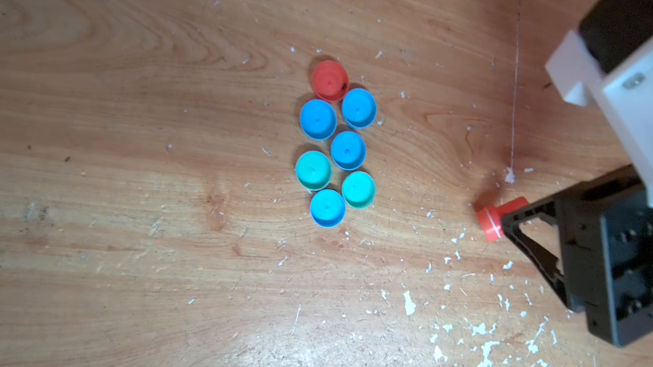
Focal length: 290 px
Measure the width of the small red cap @ (330, 80) from the image.
(A) 2.6 cm (B) 0.6 cm (C) 1.3 cm
Answer:
(A) 2.6 cm
Camera distance of the small red cap @ (330, 80)?
(A) 199.0 cm (B) 94.4 cm (C) 44.8 cm (D) 21.2 cm
Answer:
(D) 21.2 cm
